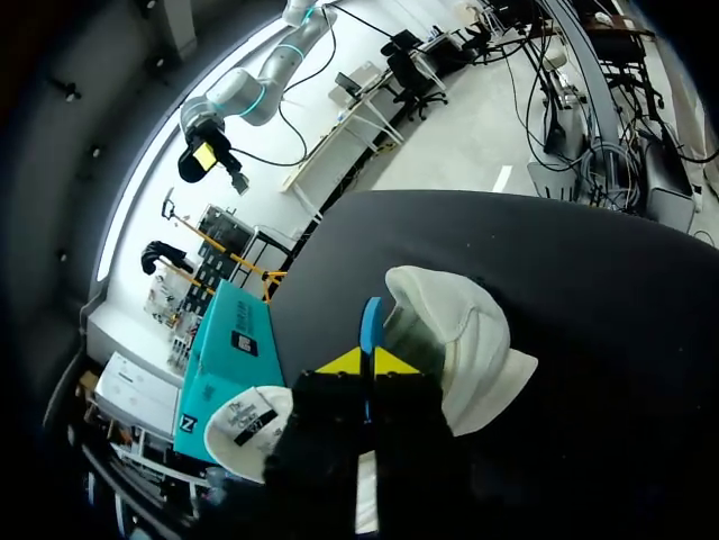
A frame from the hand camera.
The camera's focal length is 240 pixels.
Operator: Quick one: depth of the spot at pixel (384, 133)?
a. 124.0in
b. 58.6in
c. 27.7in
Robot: a. 124.0in
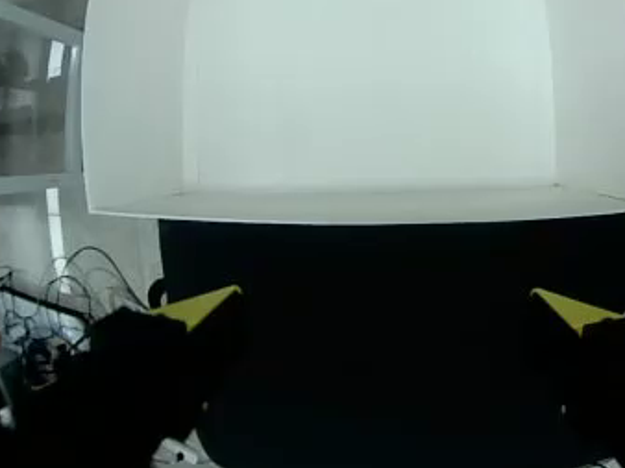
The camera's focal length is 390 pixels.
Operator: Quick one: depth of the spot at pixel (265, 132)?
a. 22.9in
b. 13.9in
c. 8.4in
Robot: b. 13.9in
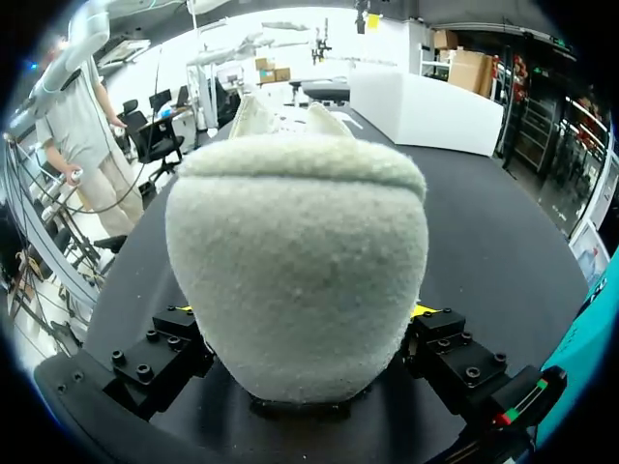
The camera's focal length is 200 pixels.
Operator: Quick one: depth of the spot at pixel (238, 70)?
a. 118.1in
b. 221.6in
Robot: a. 118.1in
